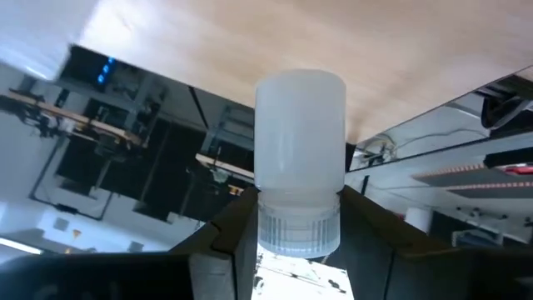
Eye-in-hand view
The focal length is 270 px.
From this photo, how wide is the translucent bottle at (301, 96)?
Options: 2 centimetres | 4 centimetres
=> 4 centimetres
How long is the translucent bottle at (301, 96), as best you can tell?
Options: 4 centimetres | 7 centimetres
=> 7 centimetres
Could you estimate how far the translucent bottle at (301, 96) is from the camera?
Options: 5 centimetres | 11 centimetres
=> 11 centimetres
